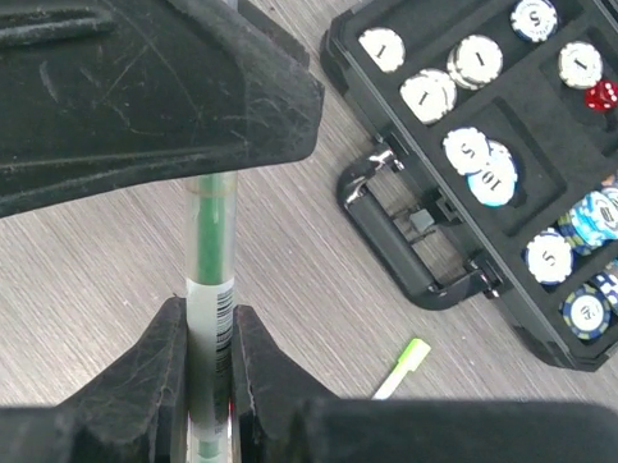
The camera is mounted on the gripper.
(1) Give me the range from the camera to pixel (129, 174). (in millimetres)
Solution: Estimated at 85 millimetres.
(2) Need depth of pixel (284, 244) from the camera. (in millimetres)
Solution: Looks like 453 millimetres.
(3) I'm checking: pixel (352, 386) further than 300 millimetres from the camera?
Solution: yes
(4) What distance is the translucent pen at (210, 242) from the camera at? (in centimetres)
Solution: Roughly 10.8 centimetres from the viewpoint.
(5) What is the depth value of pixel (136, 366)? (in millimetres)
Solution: Pixel (136, 366) sits about 92 millimetres away.
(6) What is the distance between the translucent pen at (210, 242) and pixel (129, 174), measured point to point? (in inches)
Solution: Around 1.1 inches, point to point.
